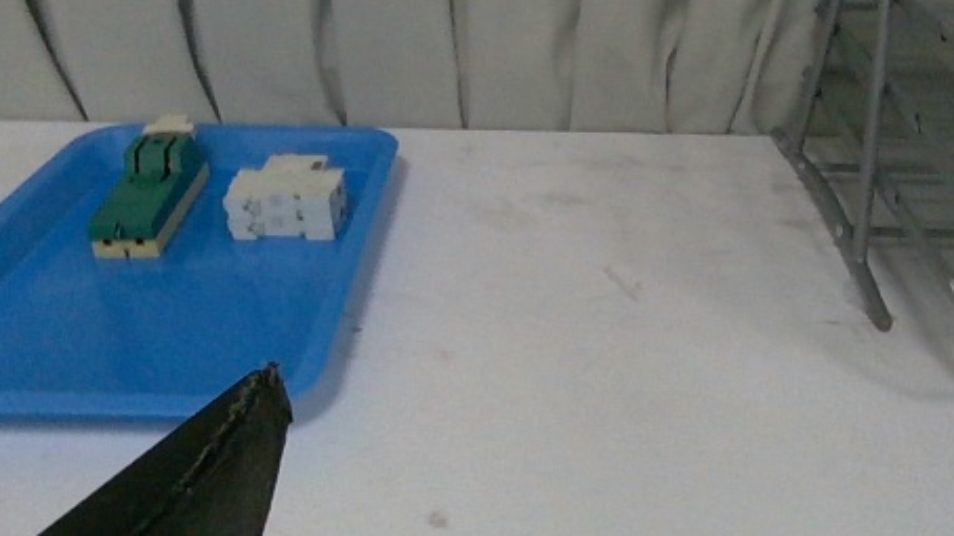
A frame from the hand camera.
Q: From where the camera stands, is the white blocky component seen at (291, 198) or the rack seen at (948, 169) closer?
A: The rack is closer.
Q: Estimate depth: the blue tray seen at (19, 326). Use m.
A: Around 0.517 meters.
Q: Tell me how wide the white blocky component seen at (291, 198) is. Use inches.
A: About 3.2 inches across.
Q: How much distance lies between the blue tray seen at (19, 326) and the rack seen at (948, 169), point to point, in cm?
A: Best guess: 56.5 centimeters.
